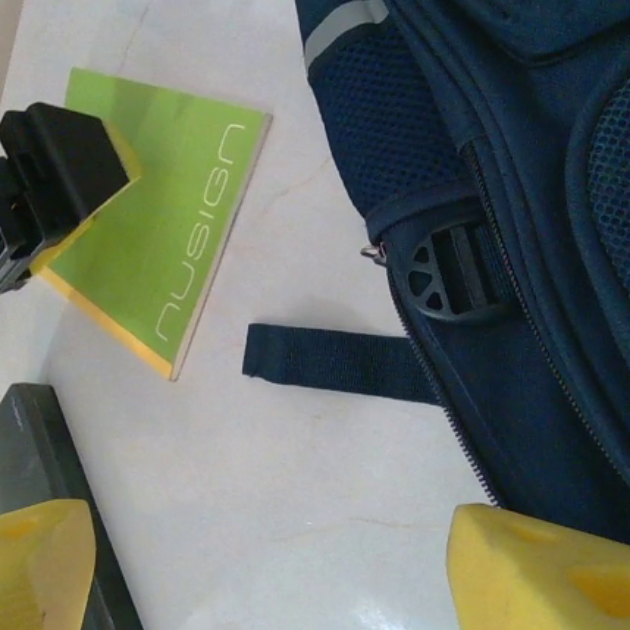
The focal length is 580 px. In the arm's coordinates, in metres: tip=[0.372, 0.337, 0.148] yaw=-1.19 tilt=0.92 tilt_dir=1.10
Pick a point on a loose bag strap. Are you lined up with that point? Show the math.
Loose bag strap: at (339, 364)
Going straight down, the gripper lands at: (482, 486)
Error right in the picture ~ -0.069 m
Error up in the picture ~ 0.041 m
Picture right, in the arm's axes = (cos(yaw), sin(yaw)) = (cos(-1.19), sin(-1.19)) = (0.372, -0.928)
Picture up, in the arm's axes = (-sin(yaw), cos(yaw)) = (0.928, 0.372)
Move = error right * picture right + error up * picture up = -0.069 * (0.372, -0.928) + 0.041 * (0.928, 0.372) = (0.012, 0.079) m
New position = tip + move = (0.372, 0.337) + (0.012, 0.079) = (0.384, 0.416) m
Length of the move = sqrt(0.012**2 + 0.079**2) = 0.080 m
Lined up (within 0.02 m)? 0.080 >= 0.02, so no
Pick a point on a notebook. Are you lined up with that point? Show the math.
Notebook: at (165, 221)
Going straight down, the gripper lands at: (482, 486)
Error right in the picture ~ -0.191 m
Error up in the picture ~ 0.134 m
Picture right, in the arm's axes = (cos(yaw), sin(yaw)) = (cos(-1.19), sin(-1.19)) = (0.372, -0.928)
Picture up, in the arm's axes = (-sin(yaw), cos(yaw)) = (0.928, 0.372)
Move = error right * picture right + error up * picture up = -0.191 * (0.372, -0.928) + 0.134 * (0.928, 0.372) = (0.053, 0.227) m
New position = tip + move = (0.372, 0.337) + (0.053, 0.227) = (0.425, 0.564) m
Length of the move = sqrt(0.053**2 + 0.227**2) = 0.233 m
Lined up (within 0.02 m)? 0.233 >= 0.02, so no
